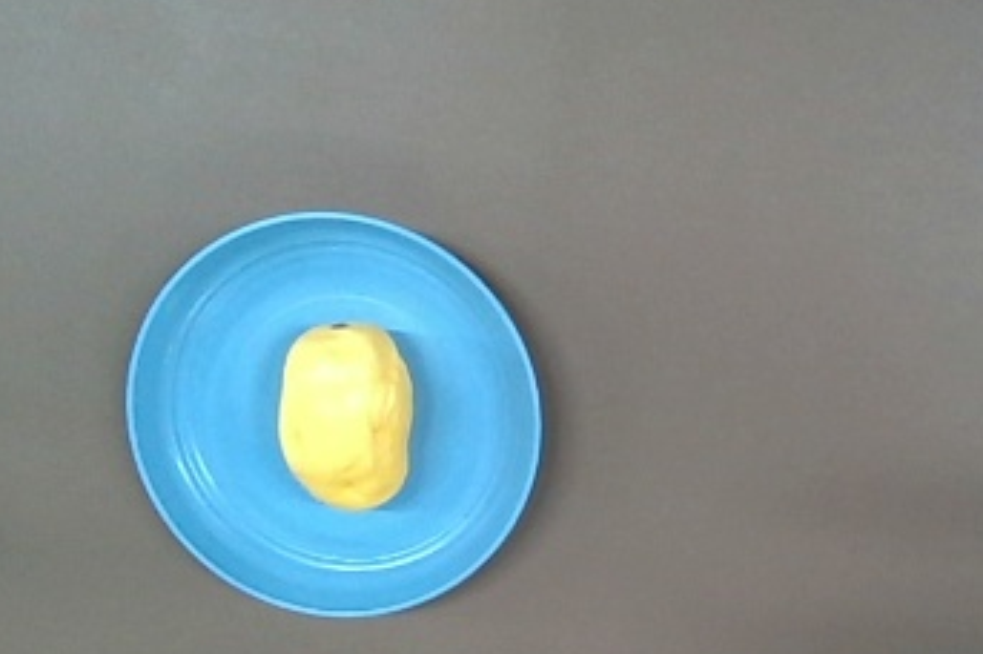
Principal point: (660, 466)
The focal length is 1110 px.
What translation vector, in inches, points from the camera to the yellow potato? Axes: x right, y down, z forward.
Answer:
(-5.6, -1.1, 19.8)
